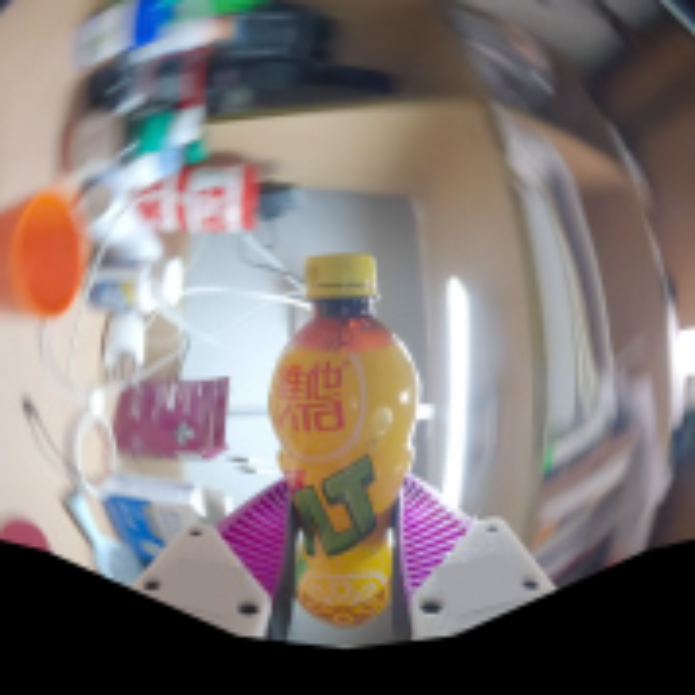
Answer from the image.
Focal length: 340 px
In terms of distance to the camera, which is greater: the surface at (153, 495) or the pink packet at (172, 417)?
pink packet at (172, 417)

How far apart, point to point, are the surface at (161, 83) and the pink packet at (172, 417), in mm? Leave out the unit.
424

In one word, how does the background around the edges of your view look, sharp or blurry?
Blurry

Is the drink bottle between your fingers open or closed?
The bottle is closed, with its yellow cap on.

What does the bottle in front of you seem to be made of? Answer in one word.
Plastic

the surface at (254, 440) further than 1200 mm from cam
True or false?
False.

